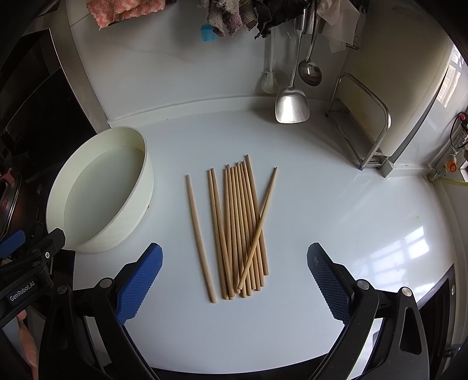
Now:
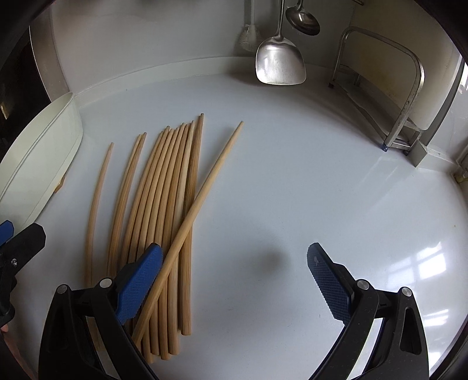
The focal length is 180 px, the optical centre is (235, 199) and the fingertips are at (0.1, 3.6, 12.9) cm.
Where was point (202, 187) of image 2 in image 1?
[263, 207]
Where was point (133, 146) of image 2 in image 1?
[208, 179]
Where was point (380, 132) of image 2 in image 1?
[358, 157]
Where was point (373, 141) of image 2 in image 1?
[353, 164]
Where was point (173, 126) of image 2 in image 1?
[231, 164]
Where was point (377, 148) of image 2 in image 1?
[356, 168]
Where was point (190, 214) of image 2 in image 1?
[260, 224]
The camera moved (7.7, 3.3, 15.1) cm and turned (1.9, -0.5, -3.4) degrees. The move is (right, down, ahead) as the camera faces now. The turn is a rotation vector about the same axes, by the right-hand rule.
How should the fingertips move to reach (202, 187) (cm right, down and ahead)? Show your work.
Match in image 1: (263, 207)
Lens distortion: small
Without the rotation = (263, 207) rotated by (-1.9, 0.5, 3.4) degrees = (264, 215)
Disparity in x = 264 - 202 = 62 px
Pixels from centre = 264 - 235 = 29 px
Depth = (focal length * move right - pixels from centre * move ahead) / disparity = (180 * 7.7 - 29 * 15.1) / 62 = (1386 - 437.9) / 62 = 948.1 / 62 = 15.3 cm
Right of the camera = (x - centre x) * depth / focal length = (202 - 235) * 15.3 / 180 = -2.8 cm
Down from the camera = (y - centre y) * depth / focal length = (187 - 199) * 15.3 / 180 = -1.0 cm
From the fingertips = (right, down, depth) - fingertips = (-2.8, -1.0, 15.3) - (0.1, 3.6, 12.9) = (-2.9, -4.6, 2.4) cm
Between the fingers? no
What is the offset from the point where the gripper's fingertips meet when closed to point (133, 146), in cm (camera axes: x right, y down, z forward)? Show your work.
Match in image 1: (208, 179)
Lens distortion: too large to triangulate
Estimated depth: about 19.0 cm
Right of the camera: about -12.6 cm
Down from the camera: about -6.6 cm
From the fingertips = (right, down, depth) - fingertips = (-12.6, -6.6, 19.0) - (0.1, 3.6, 12.9) = (-12.7, -10.2, 6.1) cm
Between the fingers? no
